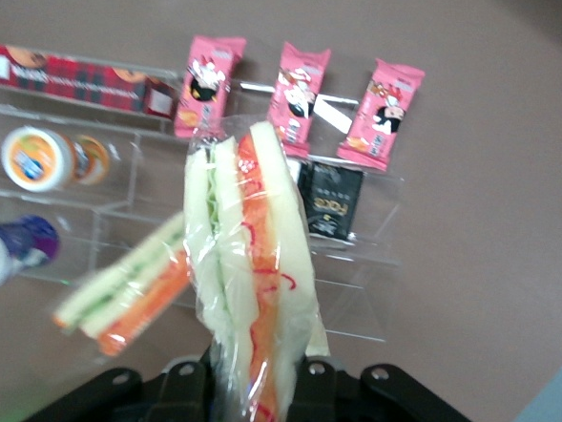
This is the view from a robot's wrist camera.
sandwich in view ... Yes.
sensor-to-surface at x=501, y=133 distance ... 45.9 centimeters.
the surface at x=526, y=381 depth estimate ... 48.9 centimeters.
